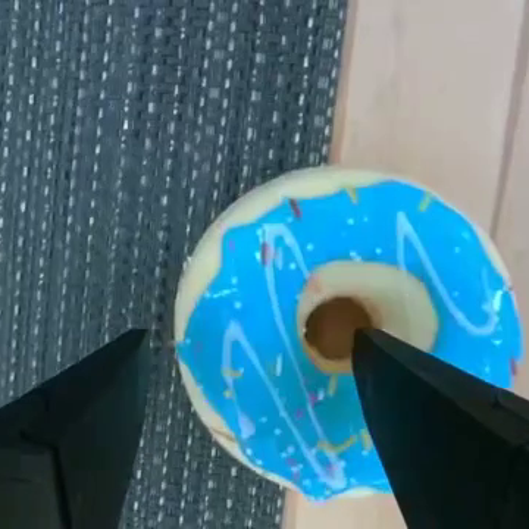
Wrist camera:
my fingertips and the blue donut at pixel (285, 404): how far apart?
0.5 inches
